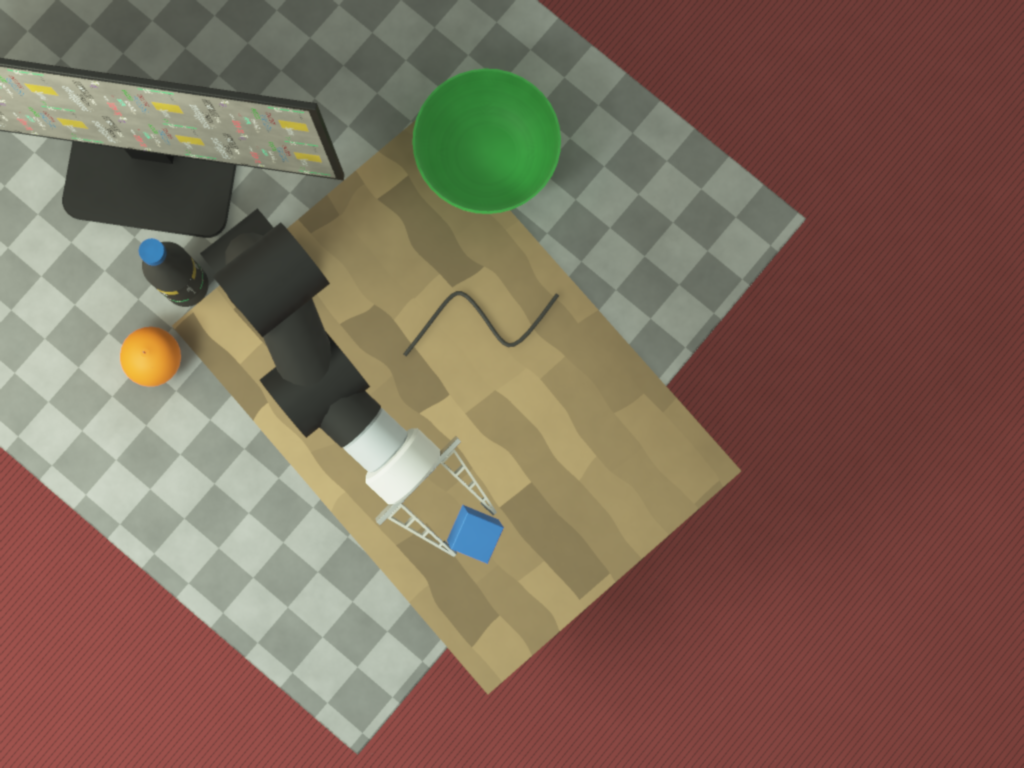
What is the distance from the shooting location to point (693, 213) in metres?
2.38

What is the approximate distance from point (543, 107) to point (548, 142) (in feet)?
0.15

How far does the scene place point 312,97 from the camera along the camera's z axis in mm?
2398

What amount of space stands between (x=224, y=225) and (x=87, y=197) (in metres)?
0.18

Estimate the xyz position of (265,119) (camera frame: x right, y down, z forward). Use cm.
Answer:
(-27.8, -29.8, 202.4)

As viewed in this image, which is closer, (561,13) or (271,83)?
(271,83)

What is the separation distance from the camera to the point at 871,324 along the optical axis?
2971mm

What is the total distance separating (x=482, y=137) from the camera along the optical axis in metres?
2.39

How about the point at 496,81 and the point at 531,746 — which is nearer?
the point at 496,81

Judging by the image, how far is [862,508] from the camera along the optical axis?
2934 millimetres

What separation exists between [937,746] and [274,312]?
1.56 m

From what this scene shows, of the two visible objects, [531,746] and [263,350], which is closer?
[263,350]

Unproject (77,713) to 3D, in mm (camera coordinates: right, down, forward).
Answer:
(-701, 531, 2893)

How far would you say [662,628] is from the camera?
114.59 inches

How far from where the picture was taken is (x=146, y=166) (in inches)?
93.55

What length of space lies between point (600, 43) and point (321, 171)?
92.8 centimetres

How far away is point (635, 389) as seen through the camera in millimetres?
2349
